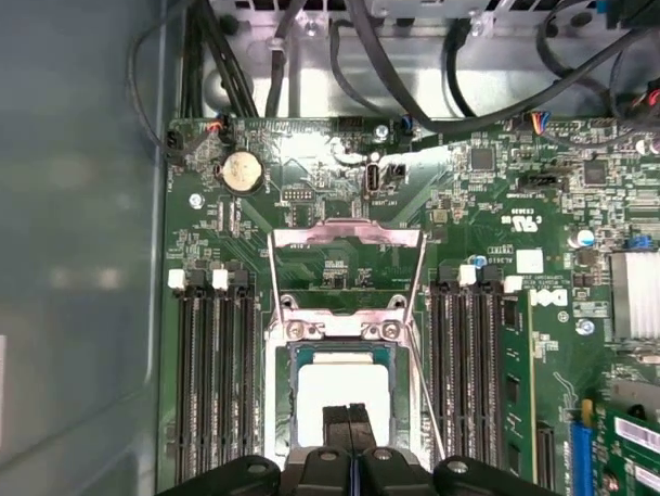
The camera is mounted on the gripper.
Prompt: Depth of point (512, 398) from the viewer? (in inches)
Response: 7.7 inches

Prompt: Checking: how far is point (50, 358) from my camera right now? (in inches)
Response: 5.1 inches

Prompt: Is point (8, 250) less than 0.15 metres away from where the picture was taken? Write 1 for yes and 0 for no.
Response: 1

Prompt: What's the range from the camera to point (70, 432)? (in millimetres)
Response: 141 millimetres

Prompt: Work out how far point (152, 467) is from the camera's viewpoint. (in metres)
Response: 0.206 metres

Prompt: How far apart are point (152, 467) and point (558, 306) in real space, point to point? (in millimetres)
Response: 216 millimetres

